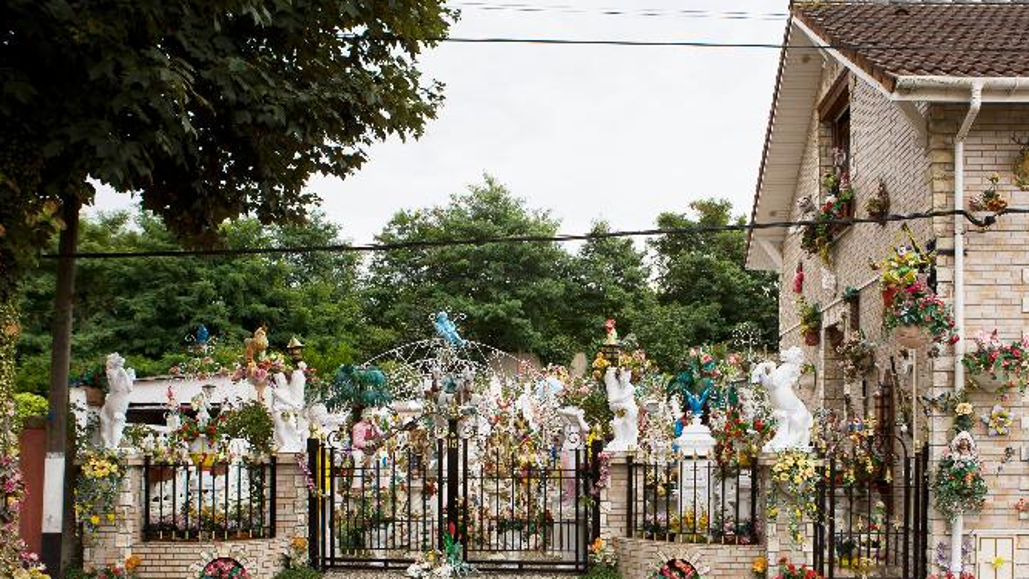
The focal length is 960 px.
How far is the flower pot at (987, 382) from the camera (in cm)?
917.2
